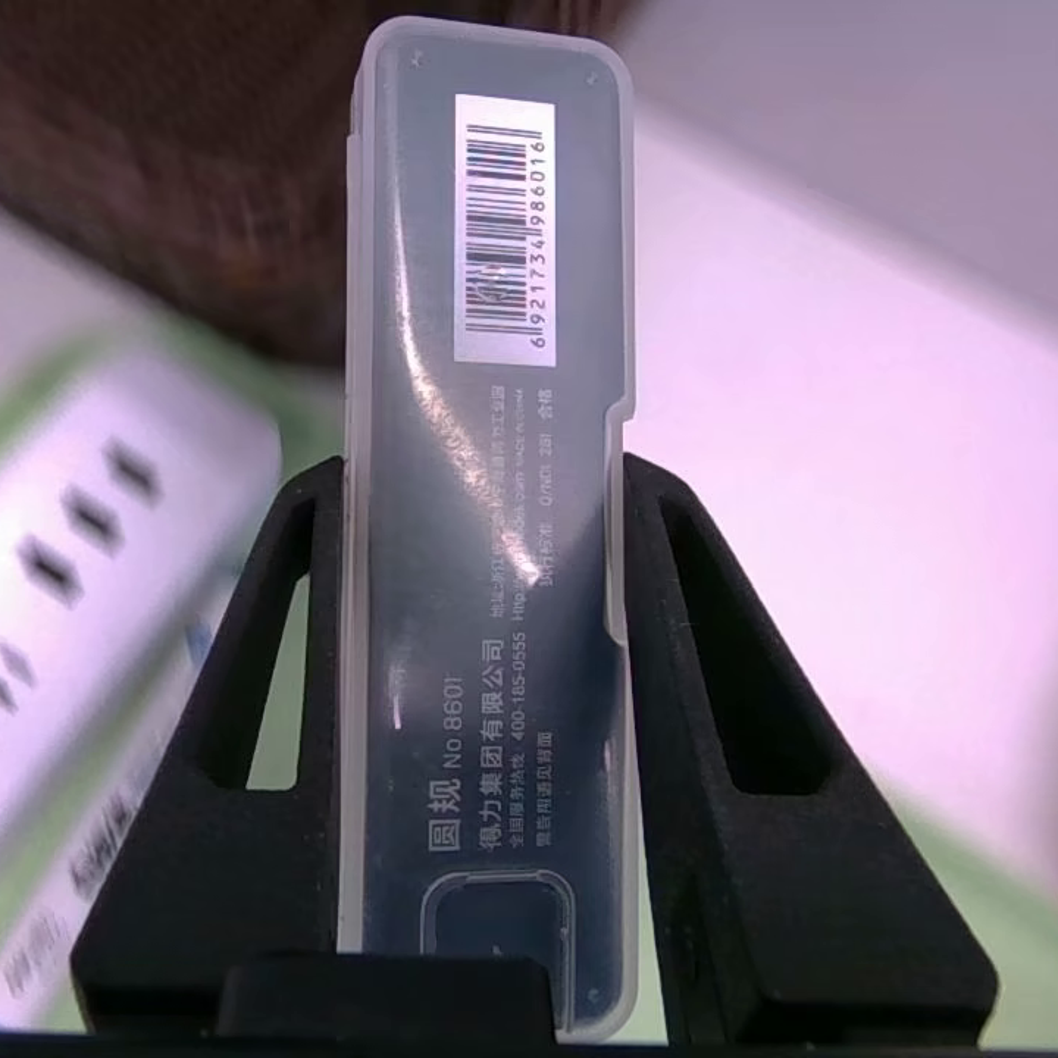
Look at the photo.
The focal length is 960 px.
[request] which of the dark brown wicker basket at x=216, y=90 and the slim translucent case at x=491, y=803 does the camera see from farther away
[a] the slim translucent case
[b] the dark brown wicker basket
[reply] [b] the dark brown wicker basket
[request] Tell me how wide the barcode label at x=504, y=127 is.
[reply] 1.3 cm
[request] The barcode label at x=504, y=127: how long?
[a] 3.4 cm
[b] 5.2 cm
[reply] [a] 3.4 cm
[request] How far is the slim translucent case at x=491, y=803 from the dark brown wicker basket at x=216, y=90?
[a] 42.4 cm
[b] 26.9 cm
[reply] [b] 26.9 cm
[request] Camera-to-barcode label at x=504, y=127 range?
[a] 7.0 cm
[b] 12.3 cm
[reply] [b] 12.3 cm
